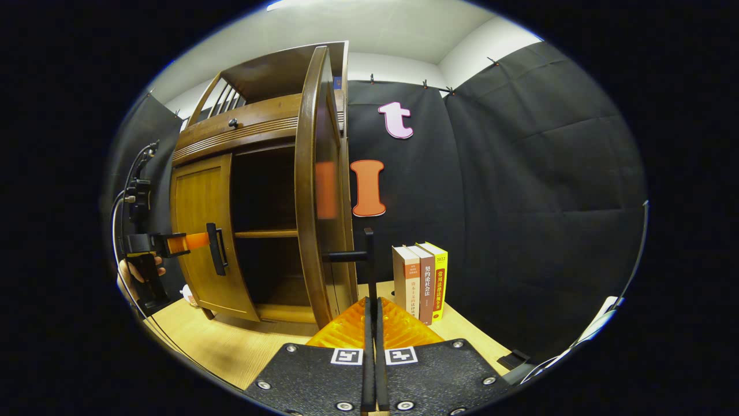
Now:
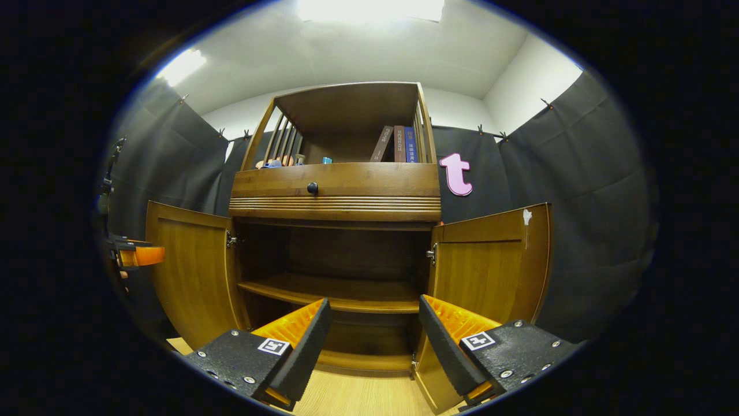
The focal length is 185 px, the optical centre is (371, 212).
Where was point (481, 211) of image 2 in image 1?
[422, 151]
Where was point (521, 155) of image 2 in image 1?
[465, 104]
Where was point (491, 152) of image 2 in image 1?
[434, 102]
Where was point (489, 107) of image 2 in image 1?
[443, 70]
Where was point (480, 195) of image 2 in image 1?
[421, 138]
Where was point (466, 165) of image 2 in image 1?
[407, 112]
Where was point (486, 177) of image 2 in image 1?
[429, 123]
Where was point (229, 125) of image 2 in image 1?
[185, 106]
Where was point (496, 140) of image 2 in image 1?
[442, 93]
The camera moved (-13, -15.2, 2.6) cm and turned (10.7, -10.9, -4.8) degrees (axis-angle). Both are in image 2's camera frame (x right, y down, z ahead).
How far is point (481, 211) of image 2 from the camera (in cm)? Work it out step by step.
In image 1: (422, 151)
Lens distortion: too large to triangulate
Depth: about 94.9 cm
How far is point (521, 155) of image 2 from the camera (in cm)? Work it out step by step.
In image 1: (465, 104)
Lens distortion: too large to triangulate
Depth: about 87.9 cm
